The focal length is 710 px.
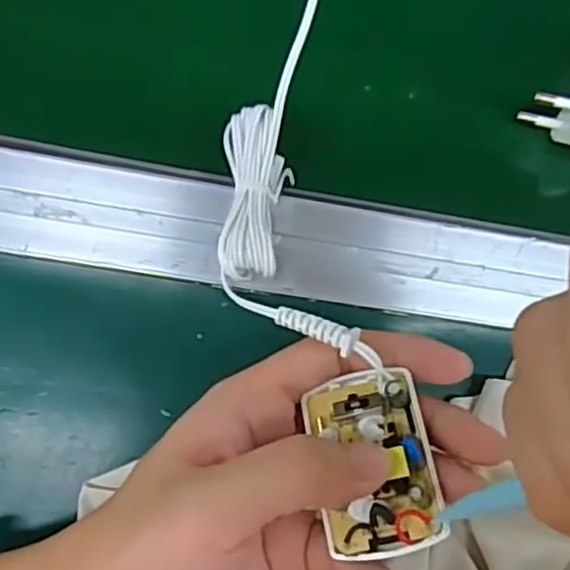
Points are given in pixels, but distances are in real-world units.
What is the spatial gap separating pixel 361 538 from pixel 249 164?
0.476 ft

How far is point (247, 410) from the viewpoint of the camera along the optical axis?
22.3 cm

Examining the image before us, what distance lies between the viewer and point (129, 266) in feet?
0.908

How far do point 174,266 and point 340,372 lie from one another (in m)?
0.082

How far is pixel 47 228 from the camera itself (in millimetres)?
279

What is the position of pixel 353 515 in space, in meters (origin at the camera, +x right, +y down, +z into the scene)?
(0.022, 0.073, 0.217)

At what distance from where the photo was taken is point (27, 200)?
0.932 feet

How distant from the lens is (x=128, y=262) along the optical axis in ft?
0.910

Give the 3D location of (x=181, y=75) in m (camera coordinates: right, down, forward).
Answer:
(-0.072, -0.143, 0.511)

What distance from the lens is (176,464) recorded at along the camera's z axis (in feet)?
0.686

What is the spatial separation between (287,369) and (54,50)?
1.042ft

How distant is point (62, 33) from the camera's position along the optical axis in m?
0.462

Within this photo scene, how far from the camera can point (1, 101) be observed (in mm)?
436

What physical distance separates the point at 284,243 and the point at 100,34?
0.266 metres

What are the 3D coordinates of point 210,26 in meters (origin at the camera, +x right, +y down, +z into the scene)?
(-0.052, -0.179, 0.517)

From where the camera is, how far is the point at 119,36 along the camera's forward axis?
1.603ft

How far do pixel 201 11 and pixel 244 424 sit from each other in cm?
37.7

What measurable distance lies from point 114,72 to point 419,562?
14.85 inches
